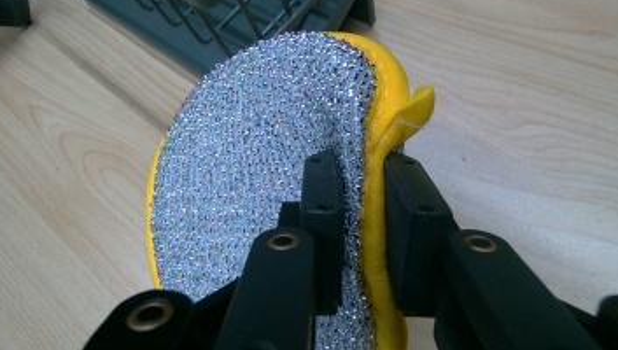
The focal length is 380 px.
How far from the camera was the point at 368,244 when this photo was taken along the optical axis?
90mm

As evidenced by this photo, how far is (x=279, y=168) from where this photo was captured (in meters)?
0.113

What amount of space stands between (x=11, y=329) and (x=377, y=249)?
0.245 metres

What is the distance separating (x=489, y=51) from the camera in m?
0.214

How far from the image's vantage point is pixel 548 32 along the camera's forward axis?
20.9cm

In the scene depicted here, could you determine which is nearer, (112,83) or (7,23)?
(112,83)

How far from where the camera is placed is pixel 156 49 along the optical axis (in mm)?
280

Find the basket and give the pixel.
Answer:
[221, 4]

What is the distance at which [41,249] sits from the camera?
0.246m

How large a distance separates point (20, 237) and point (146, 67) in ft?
0.456

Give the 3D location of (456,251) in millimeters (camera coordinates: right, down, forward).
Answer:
(27, 14, 68)

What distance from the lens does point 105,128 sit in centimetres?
26.9

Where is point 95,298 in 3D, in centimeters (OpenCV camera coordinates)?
(-12.1, 7.0, 22.3)

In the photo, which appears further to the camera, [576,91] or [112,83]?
[112,83]

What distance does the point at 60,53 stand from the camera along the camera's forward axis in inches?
12.37

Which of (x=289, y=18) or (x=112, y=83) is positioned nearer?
(x=289, y=18)
